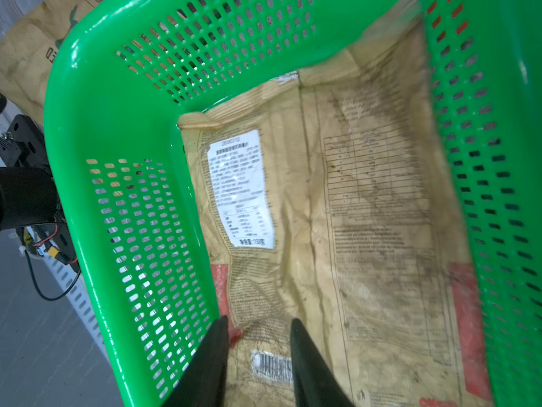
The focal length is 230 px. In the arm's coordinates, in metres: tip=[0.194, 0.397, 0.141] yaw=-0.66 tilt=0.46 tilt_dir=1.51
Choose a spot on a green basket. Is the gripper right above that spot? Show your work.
Green basket: pixel (143, 226)
Where the gripper would land: (291, 258)
Error right in the image: about -0.120 m
Error up in the image: about 0.022 m
Image right, in the arm's axes = (cos(yaw), sin(yaw)) = (cos(-0.66), sin(-0.66)) = (0.790, -0.613)
Image up, in the arm's axes = (-sin(yaw), cos(yaw)) = (0.613, 0.790)
Move = error right * image right + error up * image up = -0.120 * (0.790, -0.613) + 0.022 * (0.613, 0.790) = (-0.081, 0.091) m
Goal = tip + move = (0.194, 0.397) + (-0.081, 0.091) = (0.113, 0.488) m
Length of the move = sqrt((-0.081)^2 + 0.091^2) = 0.122 m
Lined up (within 0.02 m)? 0.122 >= 0.02, so no
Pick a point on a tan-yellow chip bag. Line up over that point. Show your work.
Tan-yellow chip bag: pixel (352, 211)
Where the gripper would land: (291, 258)
Error right in the image: about 0.045 m
Error up in the image: about 0.037 m
Image right, in the arm's axes = (cos(yaw), sin(yaw)) = (cos(-0.66), sin(-0.66)) = (0.790, -0.613)
Image up, in the arm's axes = (-sin(yaw), cos(yaw)) = (0.613, 0.790)
Move = error right * image right + error up * image up = 0.045 * (0.790, -0.613) + 0.037 * (0.613, 0.790) = (0.058, 0.002) m
Goal = tip + move = (0.194, 0.397) + (0.058, 0.002) = (0.252, 0.399) m
Length of the move = sqrt(0.058^2 + 0.002^2) = 0.058 m
Lined up already (within 0.02 m)? 0.058 >= 0.02, so no
